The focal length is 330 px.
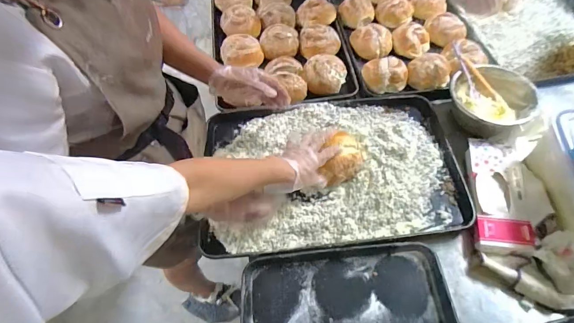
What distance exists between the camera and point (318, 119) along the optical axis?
0.843 meters

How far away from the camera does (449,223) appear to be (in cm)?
68.3

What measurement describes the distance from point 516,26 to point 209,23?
1856 mm

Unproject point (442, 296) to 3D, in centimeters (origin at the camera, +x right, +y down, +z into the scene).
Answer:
(30.3, 26.3, 60.6)

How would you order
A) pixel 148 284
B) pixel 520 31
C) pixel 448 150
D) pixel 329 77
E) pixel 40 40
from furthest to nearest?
1. pixel 148 284
2. pixel 520 31
3. pixel 329 77
4. pixel 448 150
5. pixel 40 40

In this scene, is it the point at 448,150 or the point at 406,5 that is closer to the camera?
the point at 448,150

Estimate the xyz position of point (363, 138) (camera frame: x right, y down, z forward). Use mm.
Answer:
(189, -54, 790)

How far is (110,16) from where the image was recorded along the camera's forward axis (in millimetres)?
453

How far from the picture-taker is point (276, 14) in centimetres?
105.4

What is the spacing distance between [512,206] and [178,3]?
2.272 m

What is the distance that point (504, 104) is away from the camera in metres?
0.817

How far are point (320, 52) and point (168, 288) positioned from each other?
109.6cm

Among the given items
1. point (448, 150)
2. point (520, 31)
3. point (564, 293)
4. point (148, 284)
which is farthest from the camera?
point (148, 284)

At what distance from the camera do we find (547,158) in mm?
664

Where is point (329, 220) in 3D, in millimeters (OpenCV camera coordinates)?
(93, 127, 697)

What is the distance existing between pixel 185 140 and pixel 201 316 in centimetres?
93.5

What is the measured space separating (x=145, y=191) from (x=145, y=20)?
30.9 centimetres

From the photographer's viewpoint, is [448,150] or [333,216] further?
[448,150]

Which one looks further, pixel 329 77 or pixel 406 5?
pixel 406 5

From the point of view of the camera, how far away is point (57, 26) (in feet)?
1.314

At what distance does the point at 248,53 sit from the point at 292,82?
183mm

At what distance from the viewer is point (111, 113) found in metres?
0.529

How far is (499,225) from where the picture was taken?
0.645 meters
